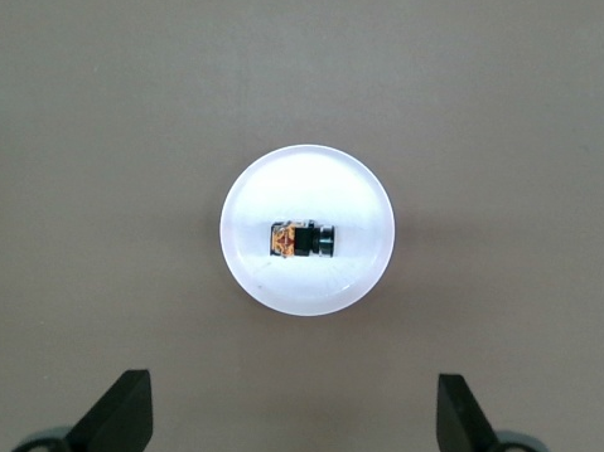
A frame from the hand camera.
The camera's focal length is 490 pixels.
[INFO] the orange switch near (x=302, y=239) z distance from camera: 20.0 inches
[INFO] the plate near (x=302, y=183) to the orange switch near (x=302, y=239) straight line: 2.5 inches
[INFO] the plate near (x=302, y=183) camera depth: 20.6 inches
